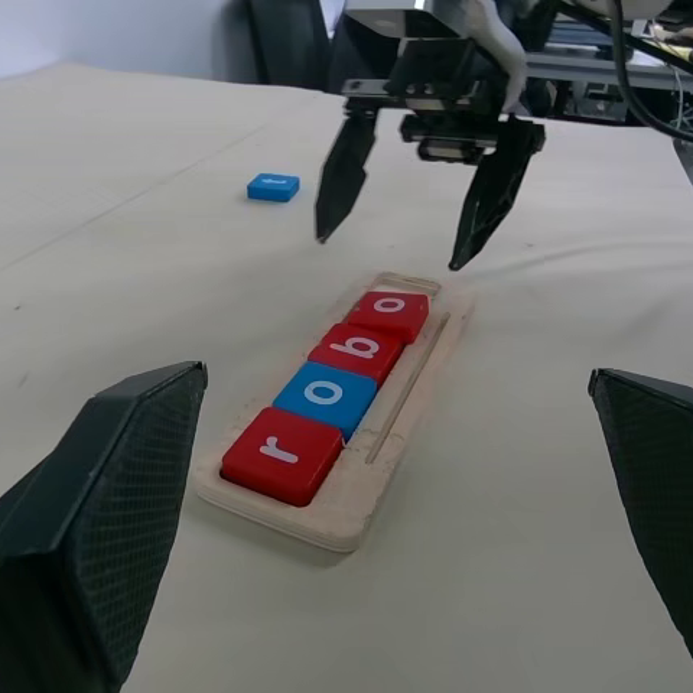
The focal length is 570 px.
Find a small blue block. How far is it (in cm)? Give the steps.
Location: (273, 186)
Edge pixels: (249, 185), (298, 189)
Span in pixels = √((298 - 249)² + (189 - 185)²) = 49 px
True span ≈ 3.6 cm
Depth = focal length · true span / span in pixels = 570 · 3.6 / 49 = 41.9 cm
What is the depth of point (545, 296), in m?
0.307
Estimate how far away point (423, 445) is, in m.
0.215
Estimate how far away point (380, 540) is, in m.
0.177
